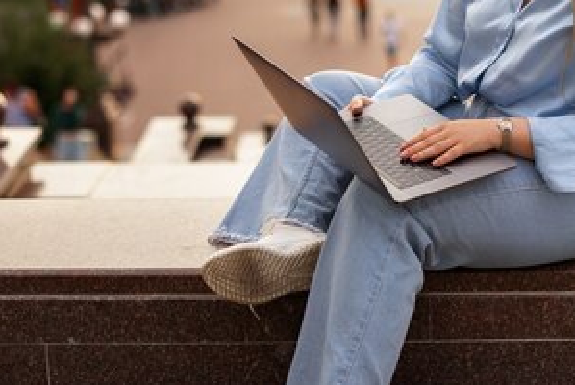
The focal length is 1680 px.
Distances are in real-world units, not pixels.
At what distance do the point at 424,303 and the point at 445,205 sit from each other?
36 centimetres

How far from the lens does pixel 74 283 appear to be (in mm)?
4303

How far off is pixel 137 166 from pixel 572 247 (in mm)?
4153

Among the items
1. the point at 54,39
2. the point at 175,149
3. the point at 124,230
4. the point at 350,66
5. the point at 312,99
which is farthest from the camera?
the point at 350,66

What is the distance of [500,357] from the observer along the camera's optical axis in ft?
14.1

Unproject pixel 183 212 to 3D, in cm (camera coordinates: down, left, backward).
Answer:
(6, 29, -477)

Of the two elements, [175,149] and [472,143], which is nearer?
[472,143]

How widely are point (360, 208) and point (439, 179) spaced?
197 mm

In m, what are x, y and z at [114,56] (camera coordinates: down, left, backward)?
(-2.45, 3.13, -30.36)

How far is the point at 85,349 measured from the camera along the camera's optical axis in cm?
436

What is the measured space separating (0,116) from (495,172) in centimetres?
348

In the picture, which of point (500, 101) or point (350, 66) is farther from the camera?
point (350, 66)

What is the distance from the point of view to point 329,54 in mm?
33019

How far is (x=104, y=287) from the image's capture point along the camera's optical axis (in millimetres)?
4310

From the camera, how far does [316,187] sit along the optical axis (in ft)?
13.7

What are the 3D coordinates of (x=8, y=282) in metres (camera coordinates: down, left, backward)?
(0.23, 0.72, -4.32)

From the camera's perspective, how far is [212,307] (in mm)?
4308

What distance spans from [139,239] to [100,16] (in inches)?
726

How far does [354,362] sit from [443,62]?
3.19 feet

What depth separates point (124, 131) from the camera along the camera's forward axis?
2528cm

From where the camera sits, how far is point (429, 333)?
4.29 metres

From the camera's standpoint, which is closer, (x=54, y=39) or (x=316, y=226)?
(x=316, y=226)

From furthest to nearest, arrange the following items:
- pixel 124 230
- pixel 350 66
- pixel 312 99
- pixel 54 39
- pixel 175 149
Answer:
pixel 350 66
pixel 54 39
pixel 175 149
pixel 124 230
pixel 312 99
